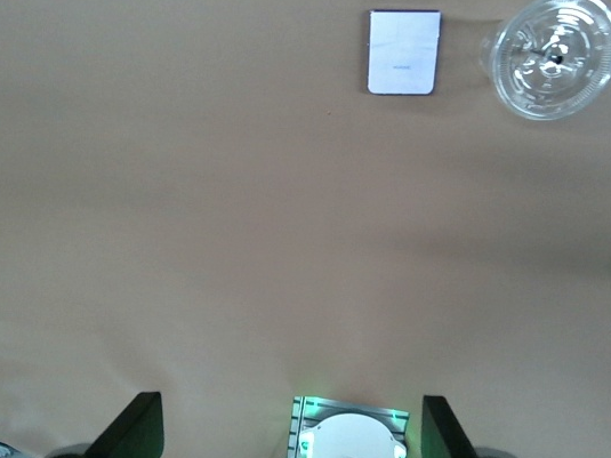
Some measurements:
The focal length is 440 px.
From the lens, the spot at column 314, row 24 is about 0.50 m away.
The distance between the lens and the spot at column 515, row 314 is 0.62 m.
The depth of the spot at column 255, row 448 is 0.79 m.
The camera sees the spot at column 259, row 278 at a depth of 0.64 m.
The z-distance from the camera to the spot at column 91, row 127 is 0.58 m.
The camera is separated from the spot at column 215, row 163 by 0.58 m.
